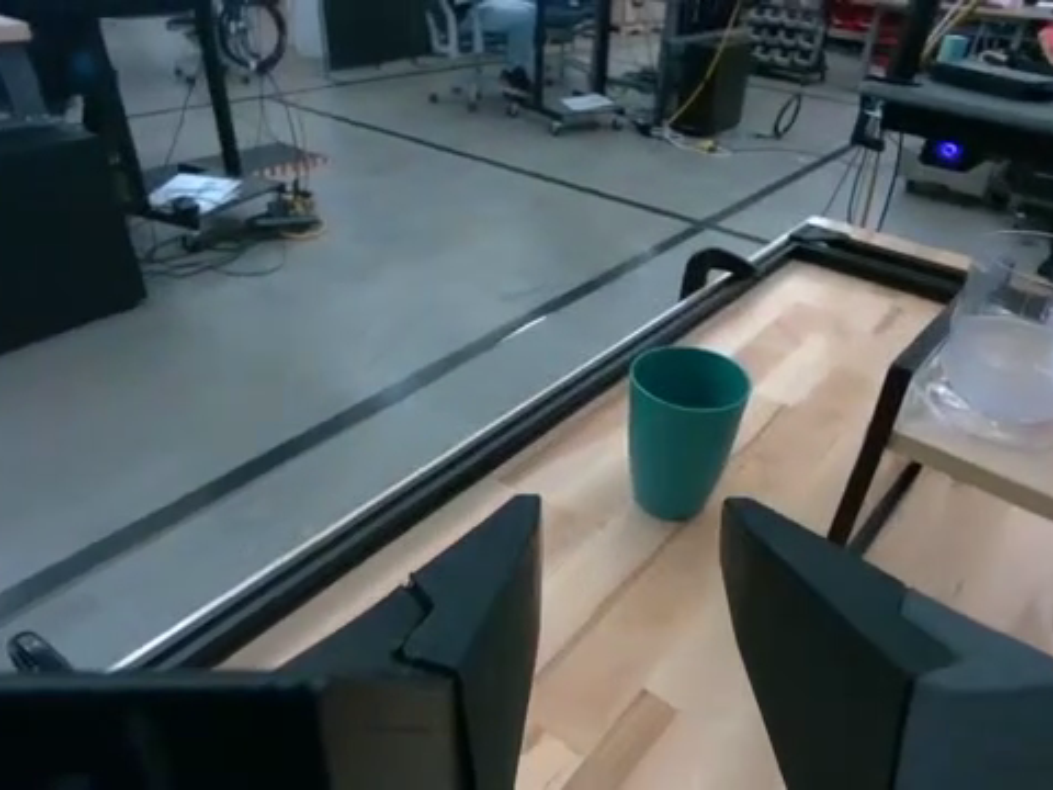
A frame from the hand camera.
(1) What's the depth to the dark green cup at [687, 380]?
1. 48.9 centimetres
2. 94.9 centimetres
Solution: 1.
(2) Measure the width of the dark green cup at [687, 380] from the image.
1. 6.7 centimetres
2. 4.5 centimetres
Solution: 1.
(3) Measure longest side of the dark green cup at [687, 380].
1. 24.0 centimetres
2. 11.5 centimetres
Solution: 2.
